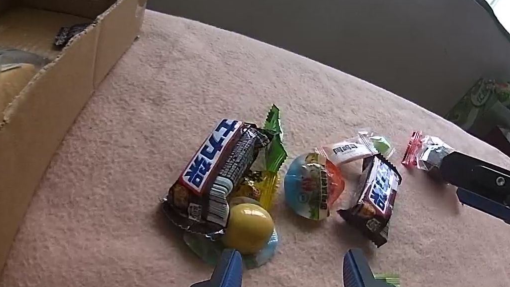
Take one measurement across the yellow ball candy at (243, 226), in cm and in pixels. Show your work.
Physical size ≈ 2.4 cm
Edge pixels: (227, 222), (271, 235)
Size in pixels = √((271 - 227)² + (235 - 222)²) = 46 px
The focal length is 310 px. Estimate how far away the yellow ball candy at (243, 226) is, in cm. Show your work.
Distance from the camera = focal length × physical size / size in pixels = 310 × 2.4 / 46 = 16.2 cm
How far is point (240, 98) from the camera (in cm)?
23.1
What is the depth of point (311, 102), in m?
0.27
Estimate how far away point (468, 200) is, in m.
0.17
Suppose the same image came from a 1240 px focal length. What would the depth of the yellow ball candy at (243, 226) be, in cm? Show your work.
Distance from the camera = focal length × physical size / size in pixels = 1240 × 2.4 / 46 = 64.7 cm
